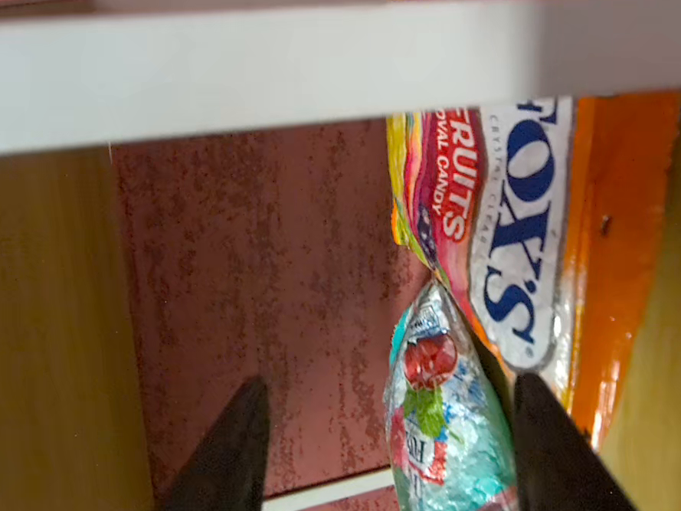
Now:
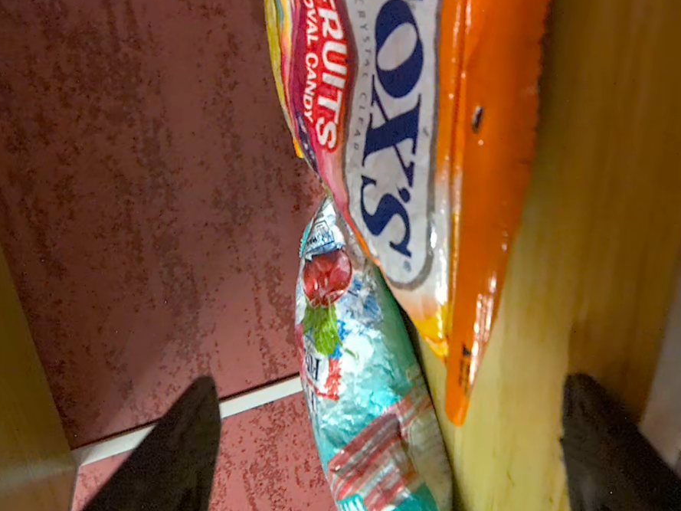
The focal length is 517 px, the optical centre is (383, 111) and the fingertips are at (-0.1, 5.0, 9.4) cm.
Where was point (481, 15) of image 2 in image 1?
[611, 142]
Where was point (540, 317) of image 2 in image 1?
[664, 403]
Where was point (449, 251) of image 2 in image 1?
[572, 340]
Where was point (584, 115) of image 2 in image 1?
out of view
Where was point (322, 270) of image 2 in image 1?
[426, 353]
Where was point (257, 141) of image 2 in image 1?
[354, 228]
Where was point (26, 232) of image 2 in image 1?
[149, 301]
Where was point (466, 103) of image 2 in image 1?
[594, 212]
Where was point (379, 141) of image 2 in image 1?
[507, 237]
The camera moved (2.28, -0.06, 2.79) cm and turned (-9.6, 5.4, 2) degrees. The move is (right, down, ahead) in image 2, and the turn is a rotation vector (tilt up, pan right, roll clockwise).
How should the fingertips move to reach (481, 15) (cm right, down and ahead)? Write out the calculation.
Match in image 1: (611, 142)
Lens distortion: small
Corrected for the turn = (611, 142) rotated by (9.6, -5.4, -2) degrees = (555, 49)
Parallax in x = 555 - 481 = 74 px
Pixels from centre = 555 - 383 = 172 px
Depth = (focal length * move right - pixels from centre * move ahead) / parallax = (517 * 2.28 - 172 * 2.79) / 74 = (1178.76 - 479.88) / 74 = 698.88 / 74 = 9.4 cm
Right of the camera ~ 1.8 cm
Down from the camera ~ -1.6 cm
Offset = (right, down, depth) - fingertips = (1.8, -1.6, 9.4) - (-0.1, 5.0, 9.4) = (1.9, -6.6, 0.0) cm
Between the fingers? no
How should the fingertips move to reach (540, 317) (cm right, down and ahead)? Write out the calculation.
Match in image 1: (664, 403)
Lens distortion: small
Corrected for the turn = (664, 403) rotated by (9.6, -5.4, -2) degrees = (594, 280)
Parallax in x = 594 - 540 = 54 px
Pixels from centre = 594 - 383 = 211 px
Depth = (focal length * move right - pixels from centre * move ahead) / parallax = (517 * 2.28 - 211 * 2.79) / 54 = (1178.76 - 588.69) / 54 = 590.07 / 54 = 10.9 cm
Right of the camera ~ 3.3 cm
Down from the camera ~ 4.1 cm
Offset = (right, down, depth) - fingertips = (3.3, 4.1, 10.9) - (-0.1, 5.0, 9.4) = (3.4, -0.9, 1.5) cm
Between the fingers? no
